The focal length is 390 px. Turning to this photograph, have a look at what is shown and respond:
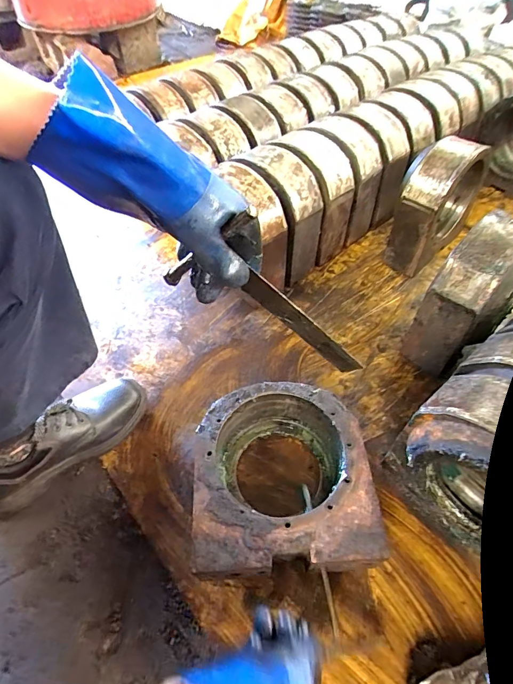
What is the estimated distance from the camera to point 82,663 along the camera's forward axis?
45.5 centimetres

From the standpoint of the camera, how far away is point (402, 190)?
0.737 metres

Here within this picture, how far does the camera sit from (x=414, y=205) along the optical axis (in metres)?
0.729

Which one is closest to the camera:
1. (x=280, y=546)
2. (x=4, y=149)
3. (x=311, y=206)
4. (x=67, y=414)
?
(x=4, y=149)

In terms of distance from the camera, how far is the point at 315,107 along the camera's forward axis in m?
0.883

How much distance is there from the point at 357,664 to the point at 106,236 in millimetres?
928

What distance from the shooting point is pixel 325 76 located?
0.912 metres

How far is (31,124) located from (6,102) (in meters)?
0.018

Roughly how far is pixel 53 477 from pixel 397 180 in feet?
2.762

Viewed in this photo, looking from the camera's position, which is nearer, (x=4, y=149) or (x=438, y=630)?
(x=4, y=149)

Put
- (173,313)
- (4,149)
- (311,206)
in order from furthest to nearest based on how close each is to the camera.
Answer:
(173,313) > (311,206) > (4,149)

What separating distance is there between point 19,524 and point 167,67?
1.521 meters

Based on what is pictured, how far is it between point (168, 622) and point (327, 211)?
27.48 inches

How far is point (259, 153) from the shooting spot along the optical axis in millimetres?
717

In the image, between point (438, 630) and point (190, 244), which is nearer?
point (190, 244)

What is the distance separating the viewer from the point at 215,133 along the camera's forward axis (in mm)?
795

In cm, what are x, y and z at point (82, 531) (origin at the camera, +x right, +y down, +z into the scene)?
(-24.3, 26.5, 53.9)

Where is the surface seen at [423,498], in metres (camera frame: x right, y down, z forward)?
(0.240, 0.225, 0.556)

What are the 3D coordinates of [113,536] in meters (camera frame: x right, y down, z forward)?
(-0.198, 0.270, 0.535)

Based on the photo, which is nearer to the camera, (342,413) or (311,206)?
(342,413)

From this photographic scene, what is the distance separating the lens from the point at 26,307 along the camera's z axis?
32.9 cm

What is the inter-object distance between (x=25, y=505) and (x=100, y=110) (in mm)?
541

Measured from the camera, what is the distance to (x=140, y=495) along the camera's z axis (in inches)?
22.36
